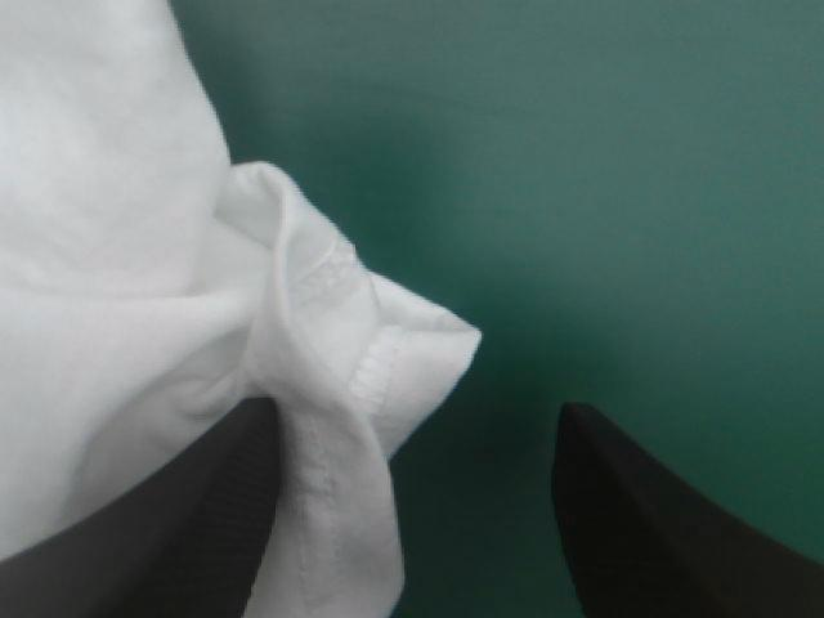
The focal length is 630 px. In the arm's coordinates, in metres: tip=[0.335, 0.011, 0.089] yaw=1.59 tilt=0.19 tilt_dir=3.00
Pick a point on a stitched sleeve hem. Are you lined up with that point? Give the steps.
Stitched sleeve hem: pixel (367, 367)
Spot straight below the gripper: (415, 420)
Offset right in the picture ≈ -0.010 m
Offset up in the picture ≈ 0.017 m
Picture right, in the arm's axes = (cos(yaw), sin(yaw)) = (cos(1.59), sin(1.59)) = (-0.019, 1.000)
Picture up, in the arm's axes = (-sin(yaw), cos(yaw)) = (-1.000, -0.019)
Move = offset right × picture right + offset up × picture up = -0.010 × (-0.019, 1.000) + 0.017 × (-1.000, -0.019) = (-0.017, -0.010) m
Target = tip + move = (0.335, 0.011) + (-0.017, -0.010) = (0.318, 0.001) m
Distance to move = √((-0.017)² + (-0.010)²) = 0.01972 m
Lined up (within 0.02 m)? 0.01972 < 0.02, so yes
